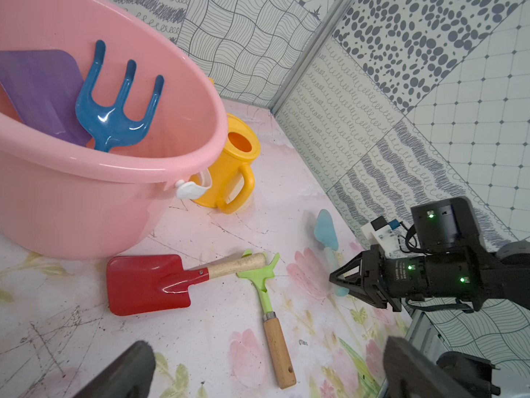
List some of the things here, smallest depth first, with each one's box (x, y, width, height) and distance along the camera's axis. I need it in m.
- red toy shovel: [106, 253, 160, 63]; 0.286 m
- yellow watering can: [194, 114, 66, 100]; 0.394 m

